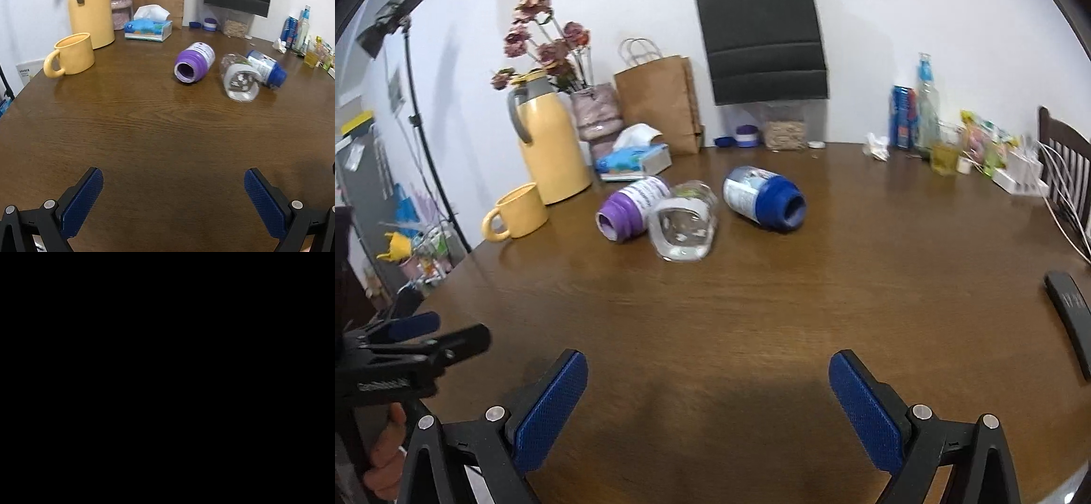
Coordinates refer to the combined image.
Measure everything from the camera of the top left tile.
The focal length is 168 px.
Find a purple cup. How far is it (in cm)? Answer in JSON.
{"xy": [194, 66], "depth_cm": 27.9}
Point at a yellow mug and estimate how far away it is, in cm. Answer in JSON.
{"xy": [73, 56], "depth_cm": 30.4}
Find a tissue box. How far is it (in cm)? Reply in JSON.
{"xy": [148, 28], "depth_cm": 44.8}
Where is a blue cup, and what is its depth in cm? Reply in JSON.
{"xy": [268, 69], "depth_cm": 30.0}
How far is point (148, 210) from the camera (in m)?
0.156
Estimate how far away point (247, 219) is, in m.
0.149
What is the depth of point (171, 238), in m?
0.137
